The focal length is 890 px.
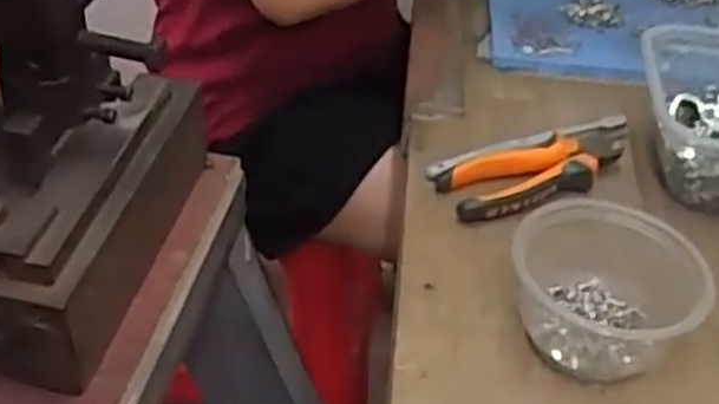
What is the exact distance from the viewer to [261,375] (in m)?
0.899

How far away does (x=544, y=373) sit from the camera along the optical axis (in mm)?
523

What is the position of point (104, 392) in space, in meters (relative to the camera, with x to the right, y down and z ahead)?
(-0.153, 0.115, 0.548)

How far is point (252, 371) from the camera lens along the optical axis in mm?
898

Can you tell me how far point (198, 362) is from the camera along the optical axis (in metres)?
0.906

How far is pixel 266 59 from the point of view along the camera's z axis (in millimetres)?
898

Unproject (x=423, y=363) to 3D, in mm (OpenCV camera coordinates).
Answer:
(38, 95, 523)

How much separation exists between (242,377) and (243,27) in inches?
13.72

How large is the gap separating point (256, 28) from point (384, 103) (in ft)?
0.519

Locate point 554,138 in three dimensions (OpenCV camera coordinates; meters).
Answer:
(0.149, -0.048, 0.669)

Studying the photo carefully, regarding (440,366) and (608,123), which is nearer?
(440,366)

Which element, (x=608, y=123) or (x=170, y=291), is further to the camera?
(x=608, y=123)

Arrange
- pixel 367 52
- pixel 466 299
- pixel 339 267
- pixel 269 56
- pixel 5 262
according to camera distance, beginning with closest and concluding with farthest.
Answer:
pixel 5 262
pixel 466 299
pixel 269 56
pixel 367 52
pixel 339 267

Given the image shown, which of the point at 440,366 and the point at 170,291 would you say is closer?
the point at 440,366

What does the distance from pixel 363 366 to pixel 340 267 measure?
0.172 meters

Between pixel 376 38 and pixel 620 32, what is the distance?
0.311 m

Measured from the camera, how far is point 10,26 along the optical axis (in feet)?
1.524

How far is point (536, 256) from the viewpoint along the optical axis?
0.559 meters

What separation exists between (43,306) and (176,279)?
128 millimetres

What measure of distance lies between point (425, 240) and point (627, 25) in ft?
1.244

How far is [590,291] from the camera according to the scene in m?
0.561

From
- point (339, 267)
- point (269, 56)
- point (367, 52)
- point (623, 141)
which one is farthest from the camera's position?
point (339, 267)

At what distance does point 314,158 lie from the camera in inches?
37.10
